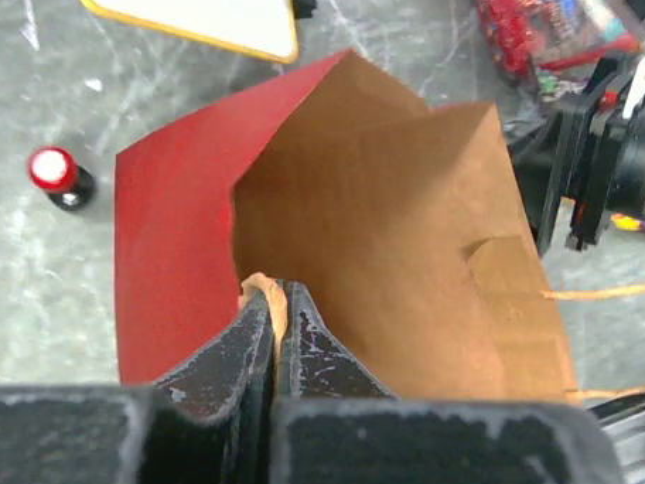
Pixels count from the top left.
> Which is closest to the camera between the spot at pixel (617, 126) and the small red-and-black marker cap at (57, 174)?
spot at pixel (617, 126)
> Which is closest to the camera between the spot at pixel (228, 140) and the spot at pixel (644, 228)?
spot at pixel (228, 140)
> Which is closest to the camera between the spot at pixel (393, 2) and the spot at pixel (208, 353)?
spot at pixel (208, 353)
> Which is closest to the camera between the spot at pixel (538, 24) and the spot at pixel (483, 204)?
spot at pixel (483, 204)
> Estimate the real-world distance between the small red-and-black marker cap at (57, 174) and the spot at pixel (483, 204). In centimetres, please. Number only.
31.9
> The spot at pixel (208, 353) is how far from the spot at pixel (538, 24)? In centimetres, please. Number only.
57.5
